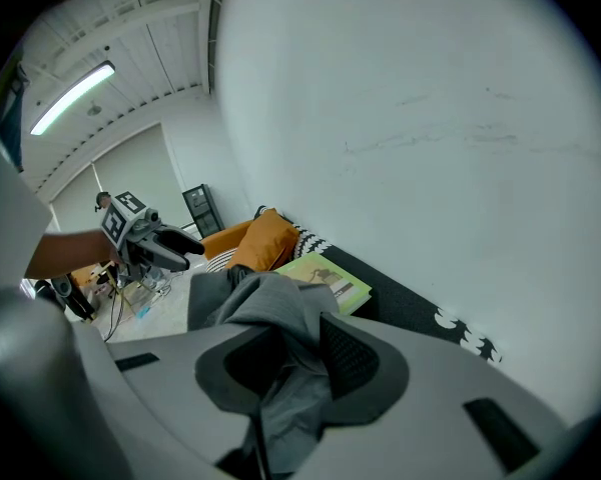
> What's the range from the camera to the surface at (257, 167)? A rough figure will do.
105 centimetres from the camera.
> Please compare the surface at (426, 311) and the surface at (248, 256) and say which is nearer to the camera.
That's the surface at (426, 311).
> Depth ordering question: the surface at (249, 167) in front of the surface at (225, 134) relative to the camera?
yes
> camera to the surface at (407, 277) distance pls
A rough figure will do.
28 centimetres from the camera.
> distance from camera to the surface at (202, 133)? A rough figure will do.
Roughly 208 centimetres.
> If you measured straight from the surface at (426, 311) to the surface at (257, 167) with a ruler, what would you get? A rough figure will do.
~121 centimetres
